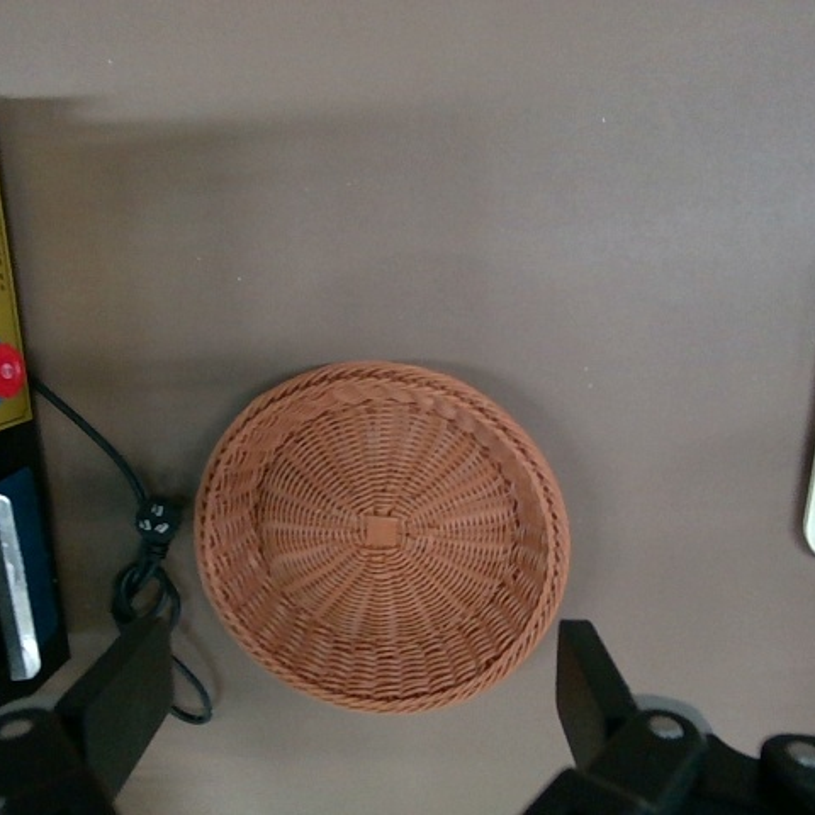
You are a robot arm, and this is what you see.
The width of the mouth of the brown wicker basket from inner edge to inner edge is 273 mm.
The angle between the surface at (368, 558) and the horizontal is 1°.
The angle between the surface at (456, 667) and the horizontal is 47°.
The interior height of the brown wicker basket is 45 mm.
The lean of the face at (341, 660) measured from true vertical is 40°.
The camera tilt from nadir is 14°.
